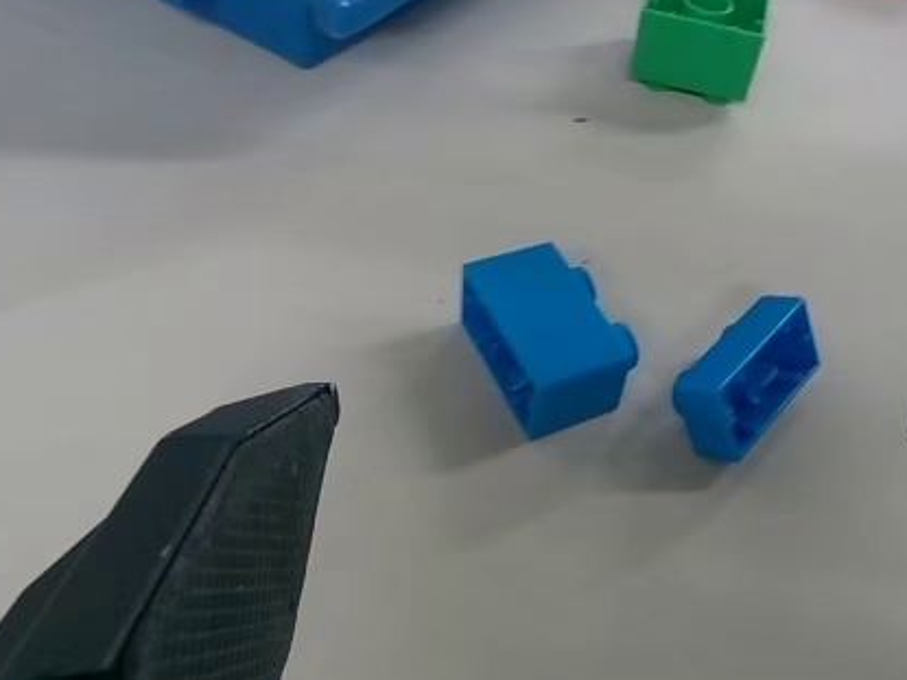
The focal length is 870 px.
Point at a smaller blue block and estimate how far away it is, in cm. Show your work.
Location: (735, 392)
Edge pixels: (718, 343), (783, 408)
Size in the image = √((783 − 718)² + (408 − 343)²) = 92 px
True size ≈ 1.8 cm
Depth = focal length × true size ÷ size in the image = 870 × 1.8 ÷ 92 = 17.0 cm
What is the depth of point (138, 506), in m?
0.068
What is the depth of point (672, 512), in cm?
15.2
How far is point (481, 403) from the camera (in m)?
0.162
